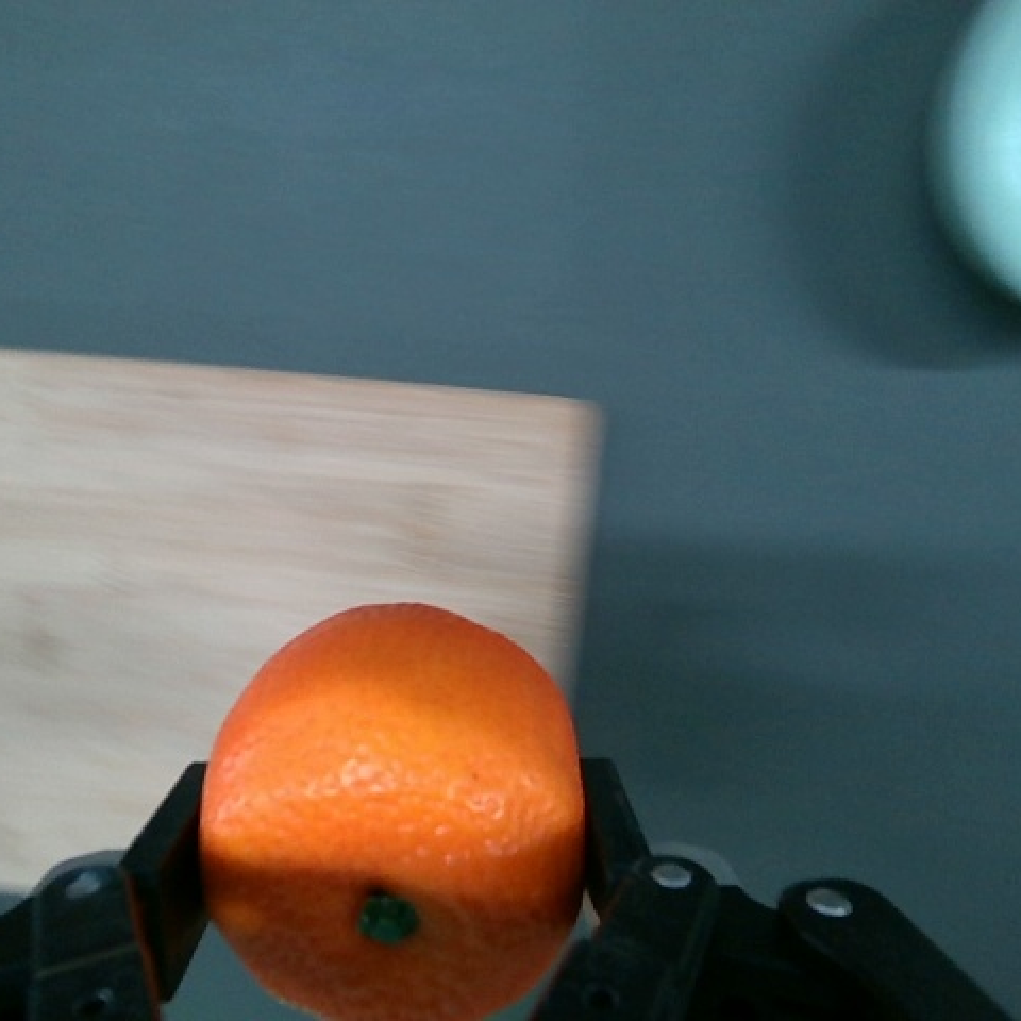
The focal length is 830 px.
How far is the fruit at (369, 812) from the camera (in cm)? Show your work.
Actual size ≈ 5.9 cm
Edges: (203, 812), (581, 812)
Size in the image = 581 − 203 = 378 px
Depth = focal length × actual size ÷ size in the image = 830 × 5.9 ÷ 378 = 13.0 cm
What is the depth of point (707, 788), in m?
0.352
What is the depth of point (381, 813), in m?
0.118
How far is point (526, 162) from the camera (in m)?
0.295
